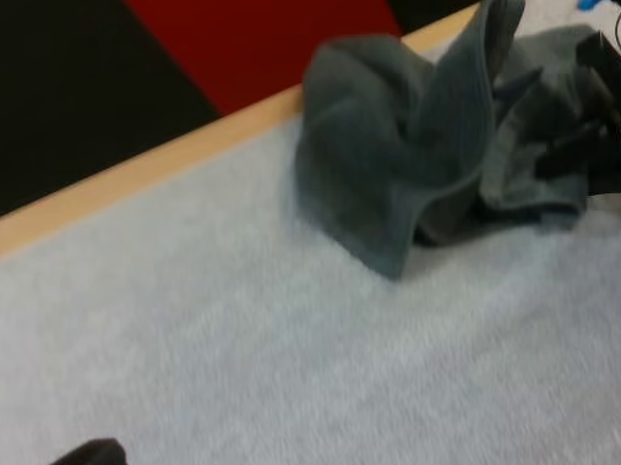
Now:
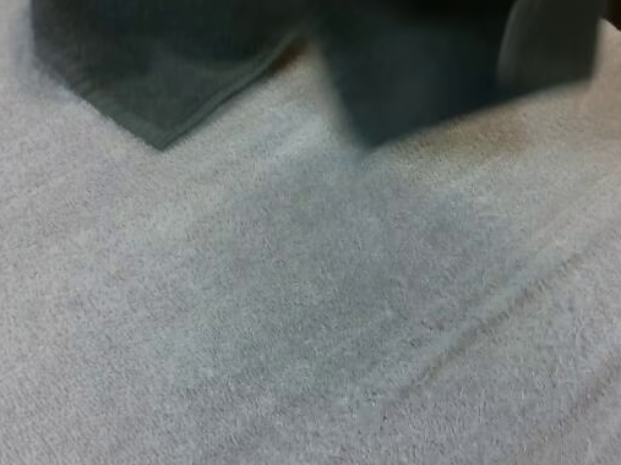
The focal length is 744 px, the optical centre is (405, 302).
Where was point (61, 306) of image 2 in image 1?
[322, 431]
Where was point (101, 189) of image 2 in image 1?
[352, 322]
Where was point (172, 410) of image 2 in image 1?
out of view
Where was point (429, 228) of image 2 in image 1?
out of view
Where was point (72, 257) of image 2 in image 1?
[330, 385]
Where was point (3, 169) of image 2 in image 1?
[273, 308]
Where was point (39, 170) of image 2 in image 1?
[302, 308]
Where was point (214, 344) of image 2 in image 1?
out of view
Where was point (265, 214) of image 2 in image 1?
[494, 341]
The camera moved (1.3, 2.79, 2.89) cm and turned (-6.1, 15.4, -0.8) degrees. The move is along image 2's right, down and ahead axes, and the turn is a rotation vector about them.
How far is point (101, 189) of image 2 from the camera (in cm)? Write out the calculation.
Same point in image 1: (352, 322)
Lens distortion: small
With the camera's turn undone = (352, 322) rotated by (6.1, -15.4, 0.8) degrees = (142, 239)
Shift in y = 239 - 189 = 50 px
Pixels from centre = 239 - 302 = -63 px
Depth = (focal length * move down - pixels from centre * move ahead) / shift = (744 * 2.79 - (-63) * 2.89) / 50 = (2075.76 - (-182.07)) / 50 = 2257.83 / 50 = 45.2 cm
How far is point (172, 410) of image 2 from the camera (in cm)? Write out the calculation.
Same point in image 1: out of view, so can't triangulate
Depth by eye: about 39.4 cm
